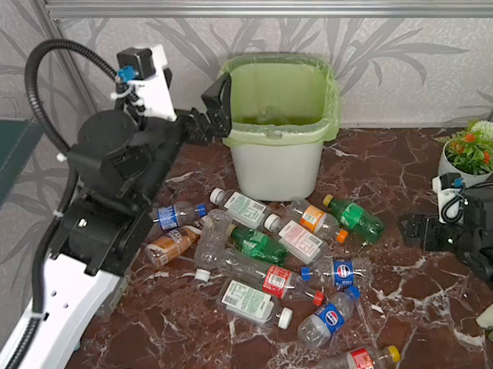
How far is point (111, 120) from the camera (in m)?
0.425
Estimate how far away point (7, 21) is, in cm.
86.8
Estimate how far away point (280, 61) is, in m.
0.982
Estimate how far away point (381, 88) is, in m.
1.189
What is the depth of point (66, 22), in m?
1.009
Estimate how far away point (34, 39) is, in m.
0.965
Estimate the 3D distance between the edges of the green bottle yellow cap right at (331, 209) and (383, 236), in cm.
13.8
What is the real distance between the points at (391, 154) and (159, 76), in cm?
84.9
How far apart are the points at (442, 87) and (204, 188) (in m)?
0.740
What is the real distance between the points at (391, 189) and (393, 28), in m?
0.420
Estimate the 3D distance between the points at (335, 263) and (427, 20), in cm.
64.6
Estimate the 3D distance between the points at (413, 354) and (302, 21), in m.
0.803
